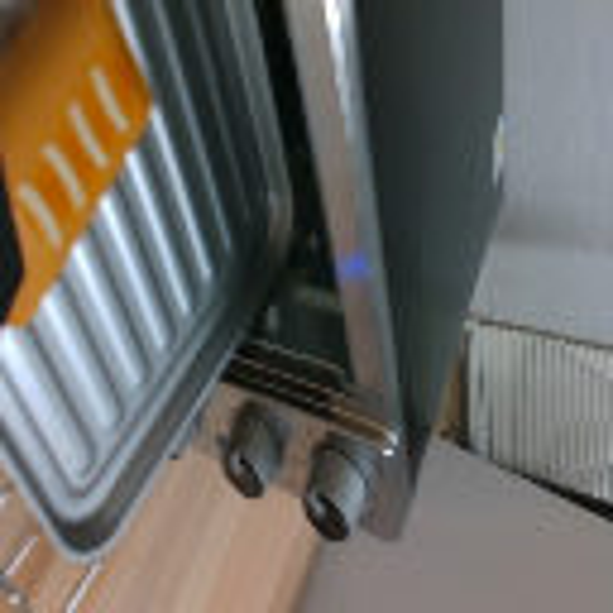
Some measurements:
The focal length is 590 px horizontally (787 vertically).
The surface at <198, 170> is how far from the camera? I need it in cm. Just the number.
33
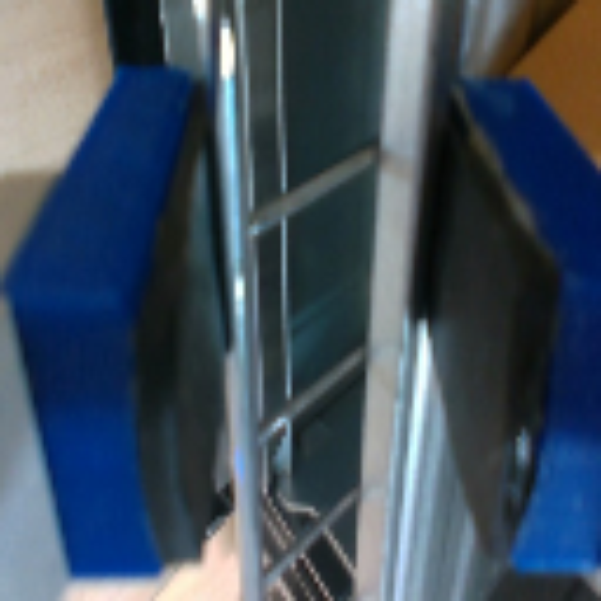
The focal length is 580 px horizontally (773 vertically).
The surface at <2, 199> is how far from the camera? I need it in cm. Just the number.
16
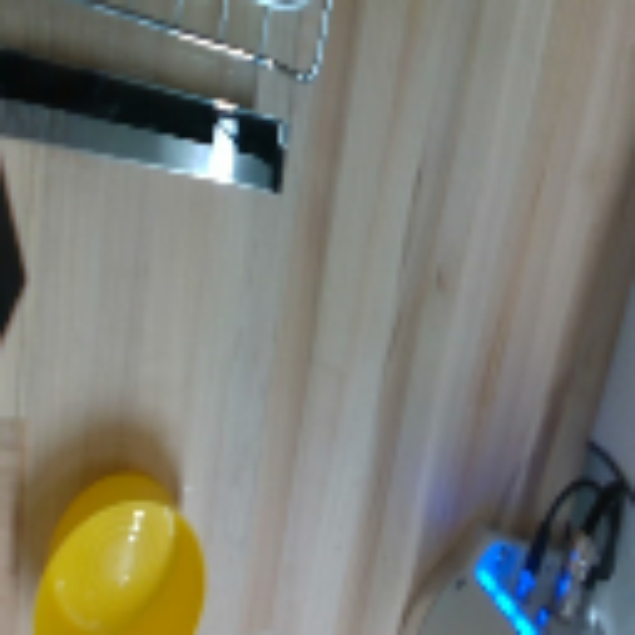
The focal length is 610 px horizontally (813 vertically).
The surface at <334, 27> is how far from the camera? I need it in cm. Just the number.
42
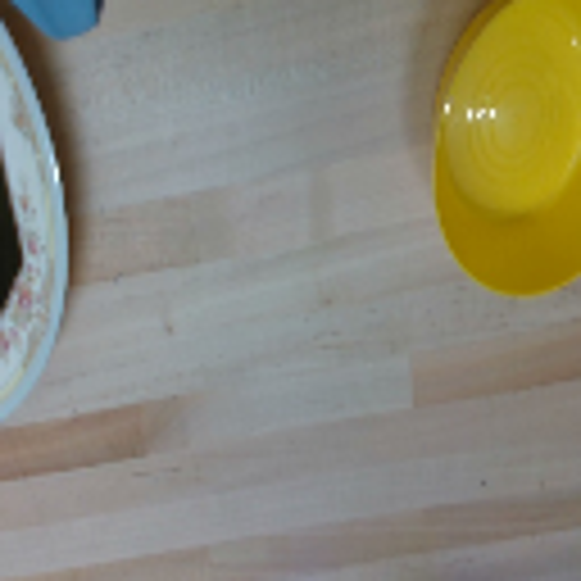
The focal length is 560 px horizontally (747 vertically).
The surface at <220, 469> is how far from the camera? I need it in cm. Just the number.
39
